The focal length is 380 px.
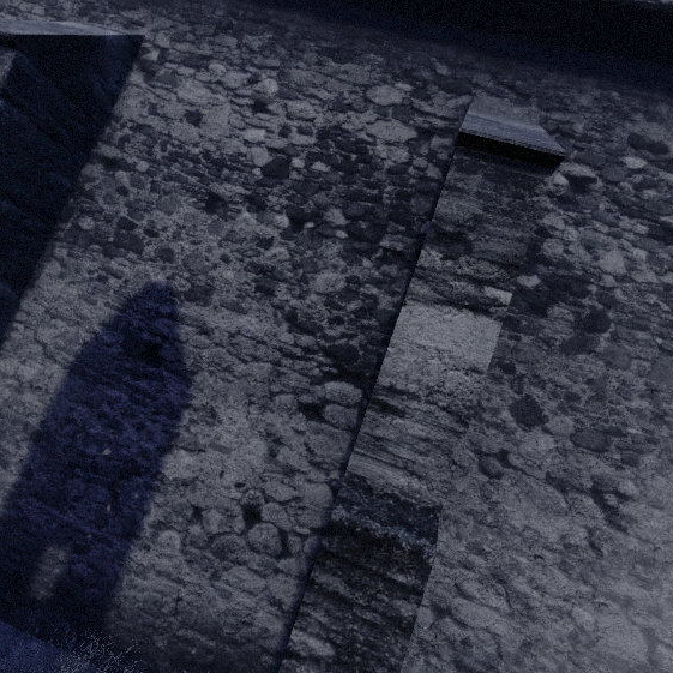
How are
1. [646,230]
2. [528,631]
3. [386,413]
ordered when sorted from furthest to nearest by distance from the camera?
[646,230] → [528,631] → [386,413]

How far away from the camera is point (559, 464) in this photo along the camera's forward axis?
3.18 metres

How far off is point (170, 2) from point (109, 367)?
409 centimetres

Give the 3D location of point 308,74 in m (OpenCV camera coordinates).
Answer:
(-0.28, -2.72, 4.08)

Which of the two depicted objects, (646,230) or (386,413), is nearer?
(386,413)

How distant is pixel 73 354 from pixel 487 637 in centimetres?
449

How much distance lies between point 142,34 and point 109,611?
5855 mm

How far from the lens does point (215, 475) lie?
11.4 feet

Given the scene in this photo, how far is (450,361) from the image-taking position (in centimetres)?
236

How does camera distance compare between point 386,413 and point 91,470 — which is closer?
point 386,413

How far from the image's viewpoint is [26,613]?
343cm

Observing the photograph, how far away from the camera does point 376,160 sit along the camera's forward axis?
12.6 feet

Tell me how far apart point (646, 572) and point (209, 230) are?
15.9 feet

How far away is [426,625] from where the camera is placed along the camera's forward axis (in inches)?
121

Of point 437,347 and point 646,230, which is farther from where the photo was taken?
point 646,230

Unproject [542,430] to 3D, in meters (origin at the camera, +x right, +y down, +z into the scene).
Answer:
(1.77, 0.80, 3.24)

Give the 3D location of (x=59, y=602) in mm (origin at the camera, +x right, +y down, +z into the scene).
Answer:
(-2475, 2383, 3417)

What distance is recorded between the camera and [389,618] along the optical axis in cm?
201

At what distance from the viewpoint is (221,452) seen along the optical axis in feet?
11.5

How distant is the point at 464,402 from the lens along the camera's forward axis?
7.58ft

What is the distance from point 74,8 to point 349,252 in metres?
4.36

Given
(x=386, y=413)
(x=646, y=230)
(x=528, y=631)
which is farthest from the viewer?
(x=646, y=230)

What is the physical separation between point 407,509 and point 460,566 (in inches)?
55.2
